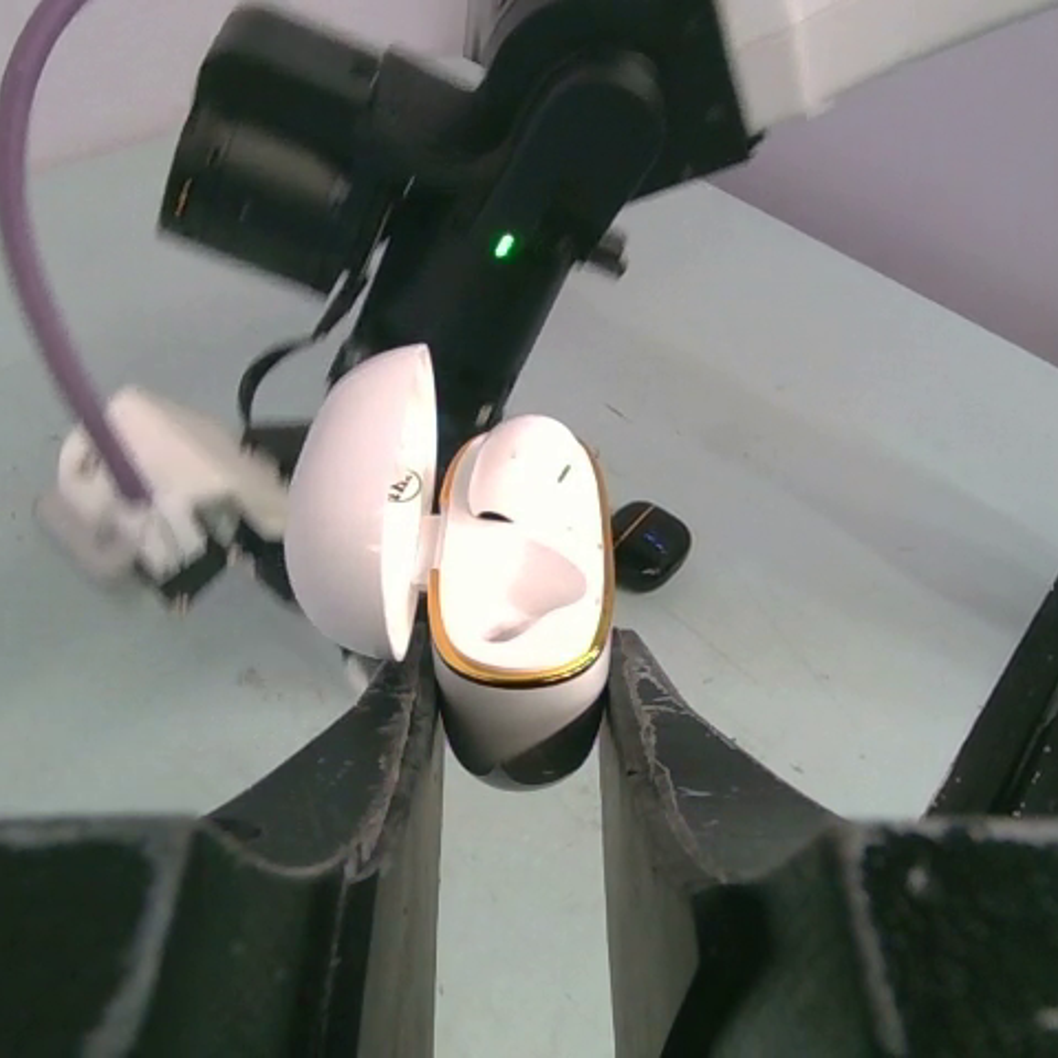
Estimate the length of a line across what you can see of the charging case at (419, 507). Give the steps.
Actual size ≈ 4.8 cm
Edge pixels: (317, 413), (606, 679)
Apparent size = √((606 - 317)² + (679 - 413)²) = 393 px
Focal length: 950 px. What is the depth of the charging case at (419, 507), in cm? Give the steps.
Depth = focal length × actual size / apparent size = 950 × 4.8 / 393 = 11.6 cm
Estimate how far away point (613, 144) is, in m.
0.23
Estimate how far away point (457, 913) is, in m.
0.37
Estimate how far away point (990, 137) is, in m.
0.72
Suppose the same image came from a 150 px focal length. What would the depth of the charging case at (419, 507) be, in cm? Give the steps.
Depth = focal length × actual size / apparent size = 150 × 4.8 / 393 = 1.8 cm
